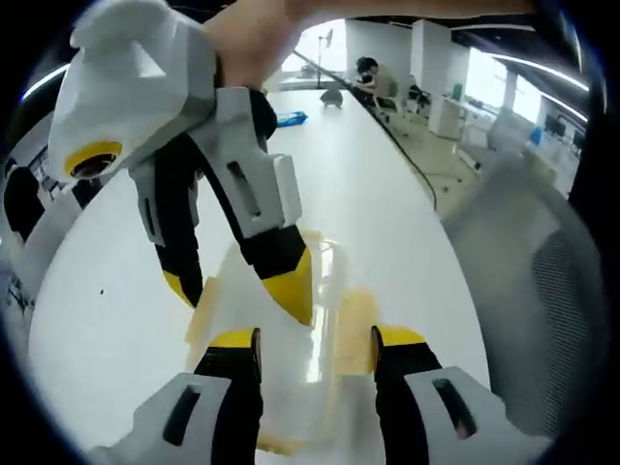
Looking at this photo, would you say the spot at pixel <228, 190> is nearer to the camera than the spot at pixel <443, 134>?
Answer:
yes
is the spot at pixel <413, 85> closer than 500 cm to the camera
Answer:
yes
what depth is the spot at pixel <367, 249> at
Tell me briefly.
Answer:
Seen from the camera, the spot at pixel <367, 249> lies at a depth of 26.6 cm.
